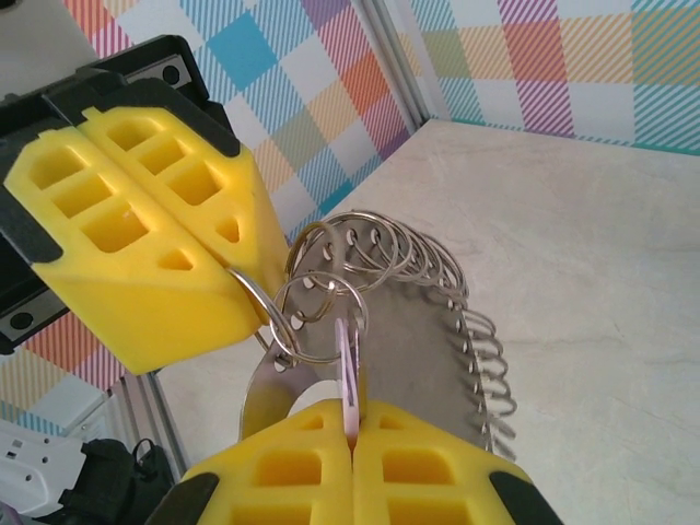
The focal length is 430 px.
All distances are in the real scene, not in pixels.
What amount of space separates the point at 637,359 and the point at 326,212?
60.9cm

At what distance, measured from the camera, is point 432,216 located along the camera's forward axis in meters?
0.663

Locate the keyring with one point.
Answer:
[470,328]

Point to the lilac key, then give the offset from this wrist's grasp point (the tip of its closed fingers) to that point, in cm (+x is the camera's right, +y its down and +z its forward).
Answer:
(347, 366), offset (-0.1, -1.6, -1.1)

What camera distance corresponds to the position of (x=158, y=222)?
0.086 metres

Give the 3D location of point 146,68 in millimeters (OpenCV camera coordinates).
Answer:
(-64, -63, 138)

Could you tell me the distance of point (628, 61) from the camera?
51.4 cm

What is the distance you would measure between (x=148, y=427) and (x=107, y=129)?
2.163ft

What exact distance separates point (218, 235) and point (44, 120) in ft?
0.212

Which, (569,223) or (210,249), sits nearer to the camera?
(210,249)

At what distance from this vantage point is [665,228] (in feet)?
1.536

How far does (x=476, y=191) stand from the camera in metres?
0.653

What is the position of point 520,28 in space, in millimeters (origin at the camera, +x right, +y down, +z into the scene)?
(244, -327, 592)

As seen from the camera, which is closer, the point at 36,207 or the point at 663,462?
the point at 36,207

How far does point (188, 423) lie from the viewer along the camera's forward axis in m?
0.615

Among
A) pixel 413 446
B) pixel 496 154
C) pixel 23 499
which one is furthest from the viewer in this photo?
pixel 496 154

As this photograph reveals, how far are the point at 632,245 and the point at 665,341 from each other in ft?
0.406

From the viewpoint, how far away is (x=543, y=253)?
20.57 inches

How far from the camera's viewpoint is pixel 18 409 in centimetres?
68.4
